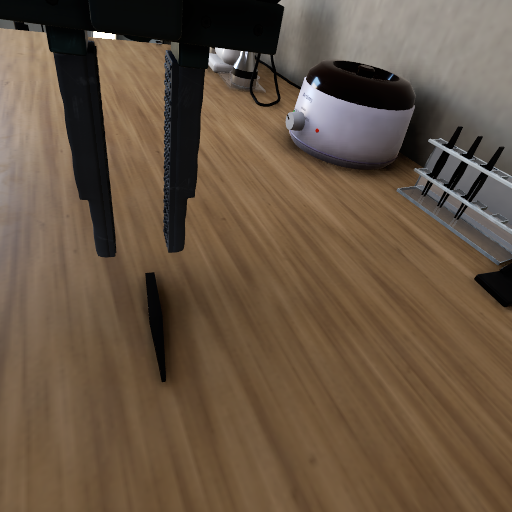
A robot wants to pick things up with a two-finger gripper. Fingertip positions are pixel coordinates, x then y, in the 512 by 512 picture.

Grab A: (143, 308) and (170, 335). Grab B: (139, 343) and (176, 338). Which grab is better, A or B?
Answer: B

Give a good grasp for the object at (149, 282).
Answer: [[133, 324], [178, 318]]

